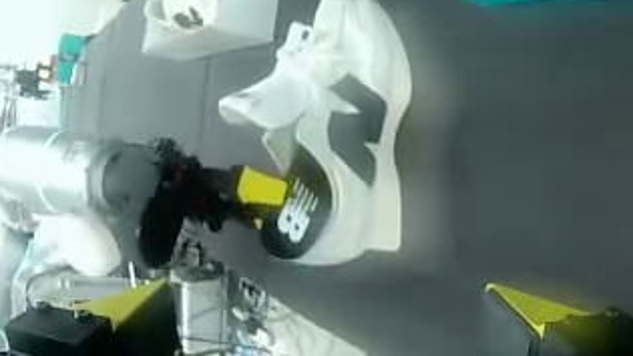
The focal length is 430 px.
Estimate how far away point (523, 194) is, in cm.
32.2
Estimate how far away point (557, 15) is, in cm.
30.4
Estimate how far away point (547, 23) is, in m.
0.31
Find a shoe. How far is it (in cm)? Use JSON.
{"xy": [328, 111], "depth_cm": 38.7}
